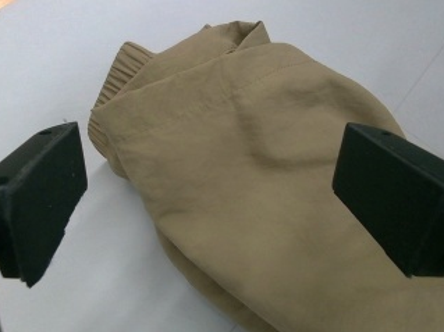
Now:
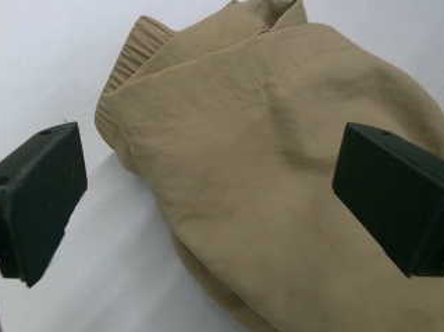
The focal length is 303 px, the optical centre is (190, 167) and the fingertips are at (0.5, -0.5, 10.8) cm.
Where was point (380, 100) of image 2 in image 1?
[337, 107]
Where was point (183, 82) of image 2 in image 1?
[160, 96]
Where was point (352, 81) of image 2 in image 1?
[309, 91]
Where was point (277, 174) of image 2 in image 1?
[247, 173]
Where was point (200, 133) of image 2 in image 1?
[176, 139]
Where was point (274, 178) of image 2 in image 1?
[244, 177]
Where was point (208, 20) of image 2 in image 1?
[183, 43]
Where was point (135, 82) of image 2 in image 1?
[120, 97]
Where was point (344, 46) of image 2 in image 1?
[301, 61]
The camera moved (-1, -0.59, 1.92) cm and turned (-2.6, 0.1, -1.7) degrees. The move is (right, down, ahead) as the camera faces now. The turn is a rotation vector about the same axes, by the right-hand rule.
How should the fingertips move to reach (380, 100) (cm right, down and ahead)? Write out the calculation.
Match in image 1: (337, 107)
Lens distortion: small
Corrected for the turn = (337, 107) rotated by (2.6, -0.1, 1.7) degrees = (340, 97)
Shift in x = 340 - 380 = -40 px
Pixels from centre = 340 - 190 = 150 px
Depth = (focal length * move right - pixels from centre * move ahead) / shift = (303 * (-1) - 150 * 1.92) / (-40) = (-303 - 288) / (-40) = -591 / (-40) = 14.8 cm
Right of the camera = (x - centre x) * depth / focal length = (380 - 190) * 14.8 / 303 = 9.3 cm
Down from the camera = (y - centre y) * depth / focal length = (100 - 167) * 14.8 / 303 = -3.3 cm
Offset = (right, down, depth) - fingertips = (9.3, -3.3, 14.8) - (0.5, -0.5, 10.8) = (8.8, -2.8, 4.0) cm
Between the fingers? no
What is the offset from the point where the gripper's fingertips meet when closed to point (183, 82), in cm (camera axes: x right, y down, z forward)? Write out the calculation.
Match in image 1: (160, 96)
Lens distortion: small
Corrected for the turn = (160, 96) rotated by (2.6, -0.1, 1.7) degrees = (161, 80)
Shift in x = 161 - 183 = -22 px
Pixels from centre = 161 - 190 = -29 px
Depth = (focal length * move right - pixels from centre * move ahead) / shift = (303 * (-1) - (-29) * 1.92) / (-22) = (-303 - (-55.68)) / (-22) = -247.32 / (-22) = 11.2 cm
Right of the camera = (x - centre x) * depth / focal length = (183 - 190) * 11.2 / 303 = -0.3 cm
Down from the camera = (y - centre y) * depth / focal length = (82 - 167) * 11.2 / 303 = -3.1 cm
Offset = (right, down, depth) - fingertips = (-0.3, -3.1, 11.2) - (0.5, -0.5, 10.8) = (-0.8, -2.6, 0.4) cm
Between the fingers? no
